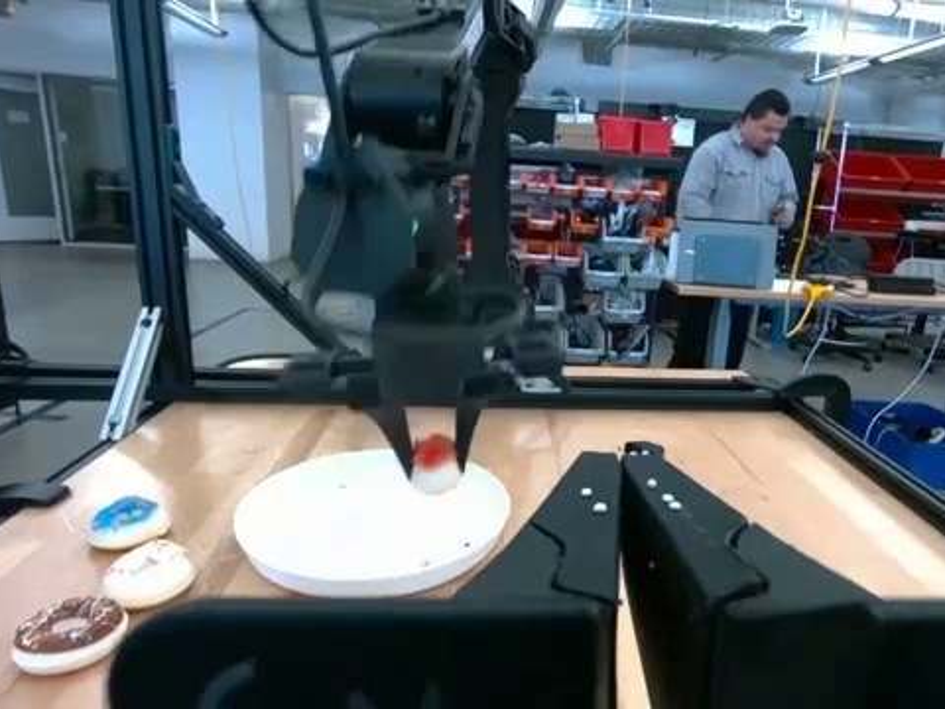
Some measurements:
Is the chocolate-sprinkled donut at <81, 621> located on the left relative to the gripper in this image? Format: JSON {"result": true}
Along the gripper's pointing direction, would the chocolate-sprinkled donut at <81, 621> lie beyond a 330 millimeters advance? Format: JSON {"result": false}
